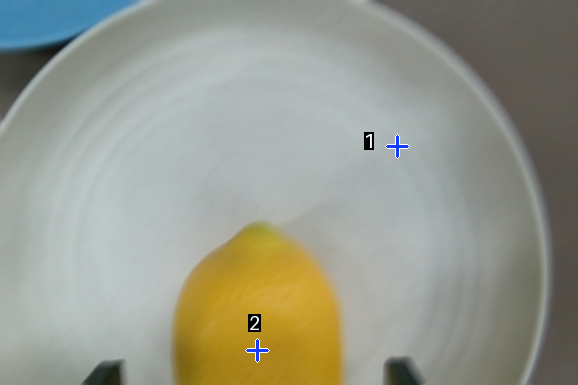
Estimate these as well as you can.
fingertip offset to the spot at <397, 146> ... Right 56 mm, up 81 mm and forward 22 mm.
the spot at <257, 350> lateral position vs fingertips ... Right 2 mm.
